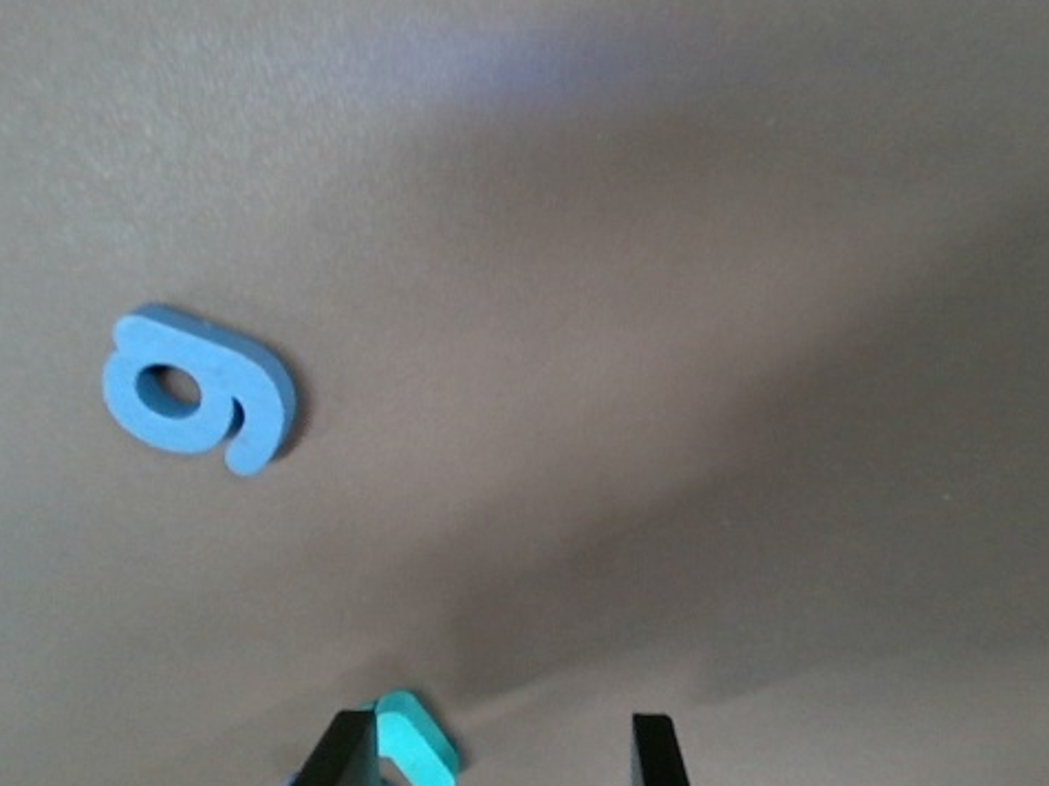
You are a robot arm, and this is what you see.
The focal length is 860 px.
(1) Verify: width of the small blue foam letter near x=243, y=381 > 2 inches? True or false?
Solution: false
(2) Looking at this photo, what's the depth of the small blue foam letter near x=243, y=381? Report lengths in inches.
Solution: 6.0 inches
